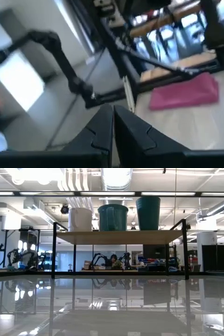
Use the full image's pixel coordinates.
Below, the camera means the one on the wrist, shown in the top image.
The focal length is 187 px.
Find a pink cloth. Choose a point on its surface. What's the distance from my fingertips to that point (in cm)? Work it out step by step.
Where the fingertips would meet: at (117, 111), depth ~ 10.9 cm
Pink cloth: at (185, 92), depth ~ 66.3 cm
Forward = object depth - fingertip depth = 66.3 - 10.9 = 55.4 cm
Right of the fingertips ~ 29.9 cm
Down from the fingertips ~ 2.6 cm
Distance = sqrt(forward**2 + right**2 + down**2) = sqrt(55.4**2 + 29.9**2 + 2.6**2) = 63.0 cm
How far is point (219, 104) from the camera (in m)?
0.565
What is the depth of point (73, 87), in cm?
92.0
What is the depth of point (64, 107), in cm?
329.5
